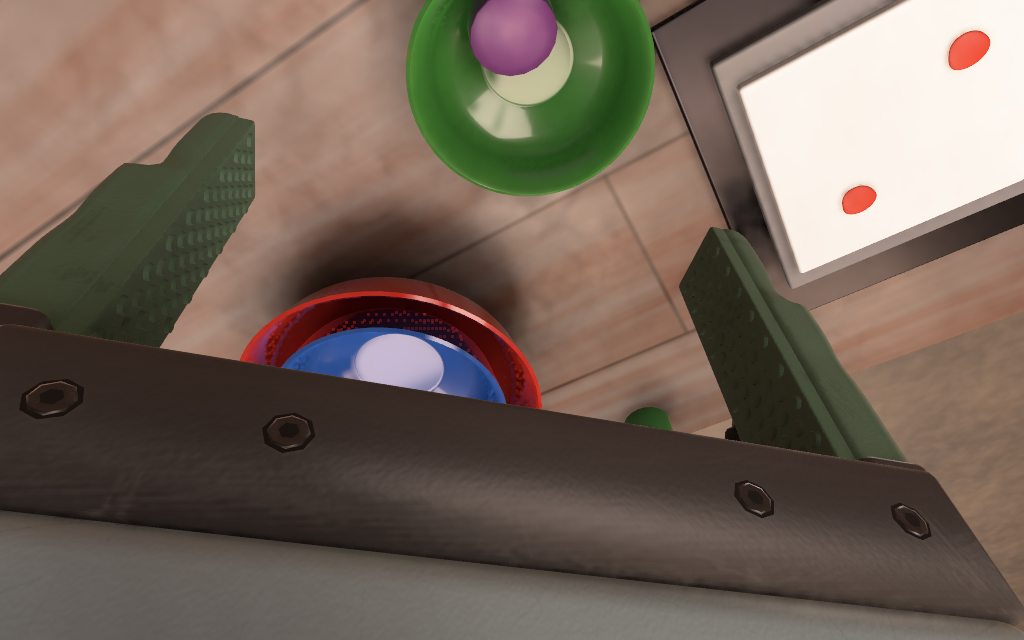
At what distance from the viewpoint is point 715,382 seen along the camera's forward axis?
1.488 ft

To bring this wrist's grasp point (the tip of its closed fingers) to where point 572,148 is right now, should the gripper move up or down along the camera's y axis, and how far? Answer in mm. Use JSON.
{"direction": "up", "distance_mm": 61}

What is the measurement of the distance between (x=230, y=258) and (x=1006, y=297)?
0.511m

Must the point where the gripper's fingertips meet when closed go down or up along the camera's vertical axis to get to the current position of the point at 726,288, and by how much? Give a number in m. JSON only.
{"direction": "down", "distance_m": 0.020}

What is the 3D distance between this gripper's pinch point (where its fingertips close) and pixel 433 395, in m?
0.090

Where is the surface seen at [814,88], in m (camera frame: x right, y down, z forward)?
(0.149, -0.114, 0.297)

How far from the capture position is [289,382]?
63mm

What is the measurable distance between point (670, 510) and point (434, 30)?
0.258 m

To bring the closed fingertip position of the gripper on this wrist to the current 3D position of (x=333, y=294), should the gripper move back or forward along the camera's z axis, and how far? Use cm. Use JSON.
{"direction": "forward", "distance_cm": 17.5}

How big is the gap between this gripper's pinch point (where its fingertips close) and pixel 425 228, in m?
0.219

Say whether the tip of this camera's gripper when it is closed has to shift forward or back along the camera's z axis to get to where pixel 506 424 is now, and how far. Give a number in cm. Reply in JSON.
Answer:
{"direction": "back", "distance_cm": 8.4}

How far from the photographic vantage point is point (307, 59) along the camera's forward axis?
29.9 cm

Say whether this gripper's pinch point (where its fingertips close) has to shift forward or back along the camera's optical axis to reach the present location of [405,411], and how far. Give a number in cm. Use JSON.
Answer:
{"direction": "back", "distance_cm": 8.6}

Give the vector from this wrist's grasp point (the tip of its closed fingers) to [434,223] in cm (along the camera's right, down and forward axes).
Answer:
(-4.1, -3.1, 21.0)

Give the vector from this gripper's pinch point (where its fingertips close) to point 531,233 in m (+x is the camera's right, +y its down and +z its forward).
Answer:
(0.017, -0.026, 0.216)

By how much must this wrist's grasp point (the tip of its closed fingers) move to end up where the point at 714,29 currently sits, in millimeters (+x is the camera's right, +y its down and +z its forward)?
(103, -113, 141)

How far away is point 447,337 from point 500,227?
0.074 meters

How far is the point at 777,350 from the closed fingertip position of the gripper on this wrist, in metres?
0.074

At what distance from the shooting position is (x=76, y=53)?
294 mm

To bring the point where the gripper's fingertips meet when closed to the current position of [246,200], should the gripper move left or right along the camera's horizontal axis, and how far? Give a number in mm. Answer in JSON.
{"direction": "left", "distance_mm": 55}
